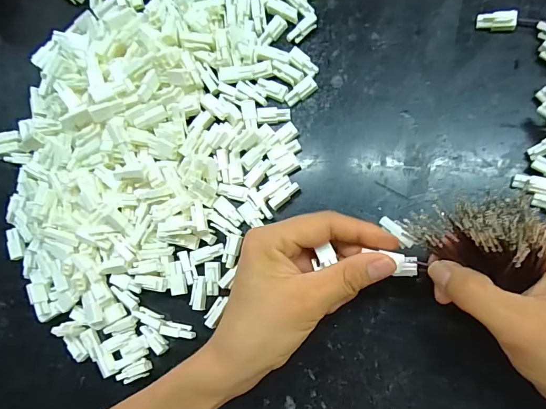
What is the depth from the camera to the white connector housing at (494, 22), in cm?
27.4
